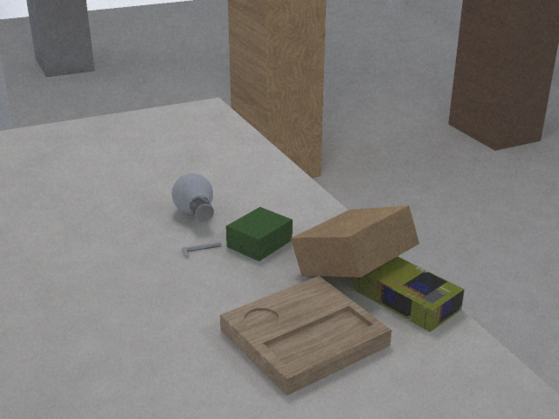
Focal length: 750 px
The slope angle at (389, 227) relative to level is 66°.
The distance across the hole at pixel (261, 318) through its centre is 1.4 inches.
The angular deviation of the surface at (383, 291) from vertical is 1°.
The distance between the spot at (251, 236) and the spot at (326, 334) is 7.4 inches.
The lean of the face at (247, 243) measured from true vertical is 0°.
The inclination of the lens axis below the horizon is 28°.
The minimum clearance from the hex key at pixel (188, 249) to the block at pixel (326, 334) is 5.7 inches.
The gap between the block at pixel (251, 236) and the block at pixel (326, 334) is 3.5 inches.
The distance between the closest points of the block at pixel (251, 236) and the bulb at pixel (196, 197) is 1.6 inches.
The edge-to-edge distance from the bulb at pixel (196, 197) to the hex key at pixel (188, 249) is 1.5 inches.
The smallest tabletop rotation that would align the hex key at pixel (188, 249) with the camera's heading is 72°.
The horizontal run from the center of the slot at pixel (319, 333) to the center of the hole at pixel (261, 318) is 2.5 inches.
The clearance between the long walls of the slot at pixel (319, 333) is 1.5 inches.
